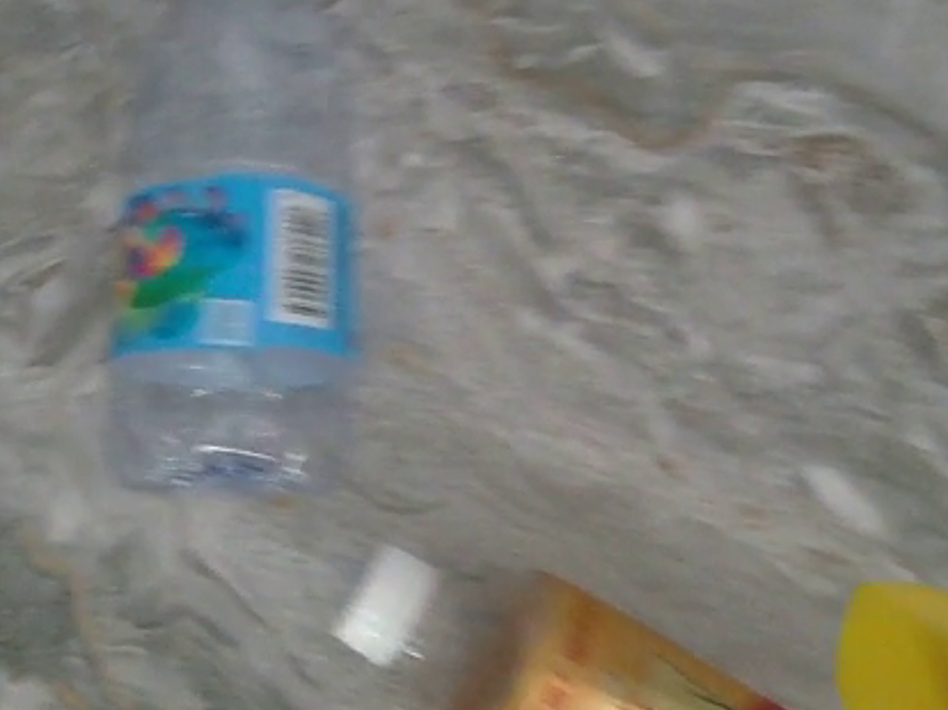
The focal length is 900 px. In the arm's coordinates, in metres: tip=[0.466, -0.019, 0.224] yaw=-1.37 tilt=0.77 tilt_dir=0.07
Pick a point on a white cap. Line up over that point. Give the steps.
White cap: at (376, 624)
Going straight down, the gripper lands at: (310, 600)
Error right in the image: about 0.020 m
Error up in the image: about -0.006 m
Image right, in the arm's axes = (cos(yaw), sin(yaw)) = (cos(-1.37), sin(-1.37)) = (0.199, -0.980)
Image up, in the arm's axes = (-sin(yaw), cos(yaw)) = (0.980, 0.199)
Move = error right * image right + error up * image up = 0.020 * (0.199, -0.980) + (-0.006) * (0.980, 0.199) = (-0.002, -0.021) m
New position = tip + move = (0.466, -0.019) + (-0.002, -0.021) = (0.464, -0.040) m
Distance to move = sqrt((-0.002)^2 + (-0.021)^2) = 0.021 m
Already lined up (within 0.02 m)? 0.021 >= 0.02, so no
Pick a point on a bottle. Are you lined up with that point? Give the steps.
Bottle: at (234, 294)
Going straight down, the gripper lands at: (310, 600)
Error right in the image: about -0.024 m
Error up in the image: about 0.077 m
Image right, in the arm's axes = (cos(yaw), sin(yaw)) = (cos(-1.37), sin(-1.37)) = (0.199, -0.980)
Image up, in the arm's axes = (-sin(yaw), cos(yaw)) = (0.980, 0.199)
Move = error right * image right + error up * image up = -0.024 * (0.199, -0.980) + 0.077 * (0.980, 0.199) = (0.071, 0.039) m
New position = tip + move = (0.466, -0.019) + (0.071, 0.039) = (0.537, 0.020) m
Distance to move = sqrt(0.071^2 + 0.039^2) = 0.081 m
Lined up (within 0.02 m)? 0.081 >= 0.02, so no
